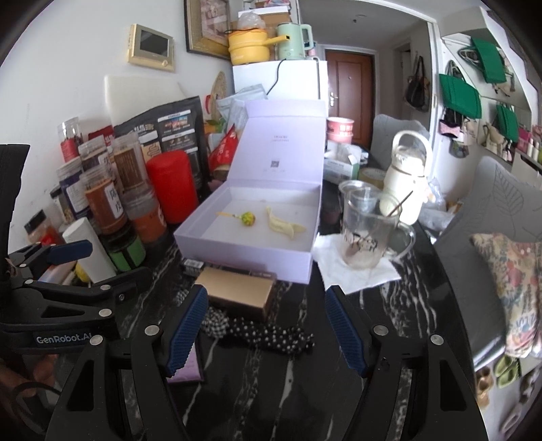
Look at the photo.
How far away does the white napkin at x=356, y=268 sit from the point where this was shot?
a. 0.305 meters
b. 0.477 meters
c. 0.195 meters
a

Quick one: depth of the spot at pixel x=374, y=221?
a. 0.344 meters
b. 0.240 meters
b

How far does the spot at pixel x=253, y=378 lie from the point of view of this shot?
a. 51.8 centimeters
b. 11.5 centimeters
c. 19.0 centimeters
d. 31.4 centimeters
c

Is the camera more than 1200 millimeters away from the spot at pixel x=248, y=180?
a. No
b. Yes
a

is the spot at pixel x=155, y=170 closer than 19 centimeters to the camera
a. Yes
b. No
b

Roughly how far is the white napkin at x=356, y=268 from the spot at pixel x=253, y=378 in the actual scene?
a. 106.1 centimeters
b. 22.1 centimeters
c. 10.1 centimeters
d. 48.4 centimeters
b

